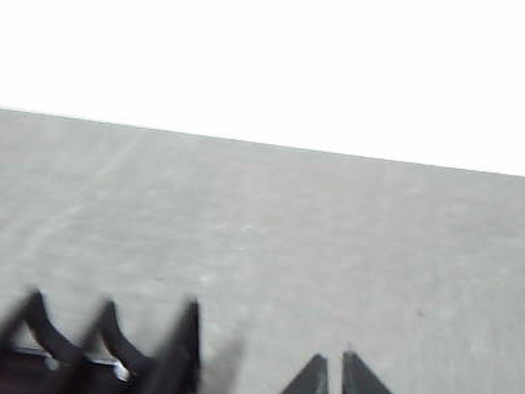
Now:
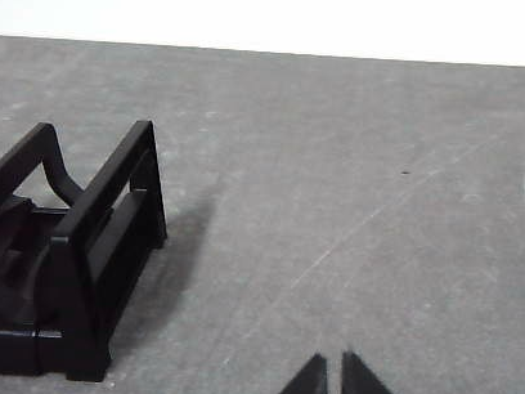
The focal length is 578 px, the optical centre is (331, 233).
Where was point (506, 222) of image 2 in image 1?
[506, 382]
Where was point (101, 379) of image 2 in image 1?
out of view
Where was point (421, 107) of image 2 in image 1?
[440, 228]
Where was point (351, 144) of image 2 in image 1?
[373, 274]
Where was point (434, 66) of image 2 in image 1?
[457, 173]
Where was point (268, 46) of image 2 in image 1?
[303, 143]
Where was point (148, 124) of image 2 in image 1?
[197, 302]
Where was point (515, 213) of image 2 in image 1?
[516, 371]
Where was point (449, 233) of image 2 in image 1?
[454, 393]
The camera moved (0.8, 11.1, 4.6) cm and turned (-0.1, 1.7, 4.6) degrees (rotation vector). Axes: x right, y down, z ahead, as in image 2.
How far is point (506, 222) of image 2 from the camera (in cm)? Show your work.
Same point in image 1: (506, 382)
Lens distortion: small
Corrected for the turn = (506, 382) rotated by (0.1, -1.7, -4.6) degrees = (499, 366)
Shift in y = 366 - 222 = 144 px
Pixels from centre = 366 - 233 = 133 px
Depth = (focal length * move down - pixels from centre * move ahead) / shift = (578 * 11.1 - 133 * 4.6) / 144 = (6415.8 - 611.8) / 144 = 5804 / 144 = 40.3 cm
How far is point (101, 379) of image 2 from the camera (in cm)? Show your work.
Same point in image 1: out of view, so can't triangulate
Depth by eye ~ 26.8 cm
